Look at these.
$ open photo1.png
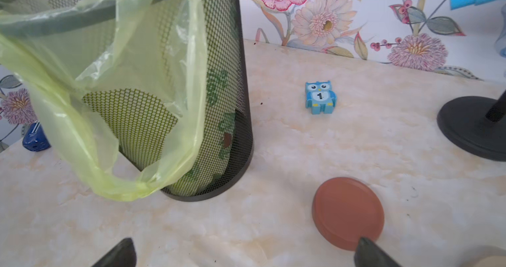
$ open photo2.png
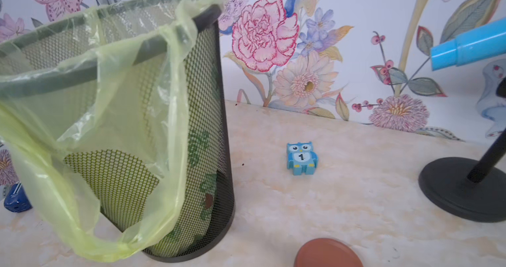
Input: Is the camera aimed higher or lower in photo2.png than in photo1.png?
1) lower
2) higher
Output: 2
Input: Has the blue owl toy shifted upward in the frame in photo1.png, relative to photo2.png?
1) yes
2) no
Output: 1
